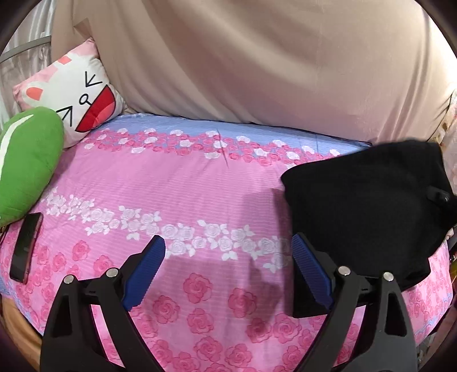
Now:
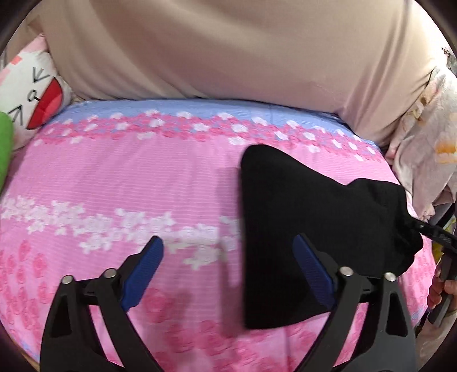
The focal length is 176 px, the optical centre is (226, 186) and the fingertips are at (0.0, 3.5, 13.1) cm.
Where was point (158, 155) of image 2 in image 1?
[228, 175]
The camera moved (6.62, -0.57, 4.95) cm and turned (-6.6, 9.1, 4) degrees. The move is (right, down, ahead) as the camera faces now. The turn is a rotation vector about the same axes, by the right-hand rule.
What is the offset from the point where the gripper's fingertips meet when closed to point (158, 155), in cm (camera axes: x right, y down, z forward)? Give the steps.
In image 1: (228, 175)
Lens distortion: too large to triangulate
Depth by eye ≈ 29.5 cm
Right of the camera ≈ -12.2 cm
Down from the camera ≈ -5.4 cm
Offset = (right, down, depth) − fingertips = (-12.2, -5.4, 29.5) − (0.0, 3.5, 13.1) = (-12.2, -8.9, 16.4) cm
Between the fingers? no
